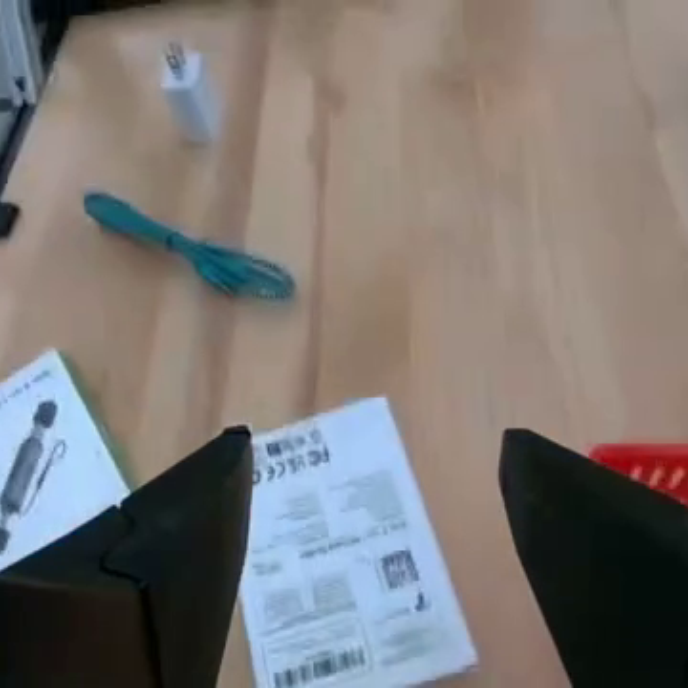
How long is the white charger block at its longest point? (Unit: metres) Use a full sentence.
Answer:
The true length of the white charger block, not its pixel size, is 0.049 meters.
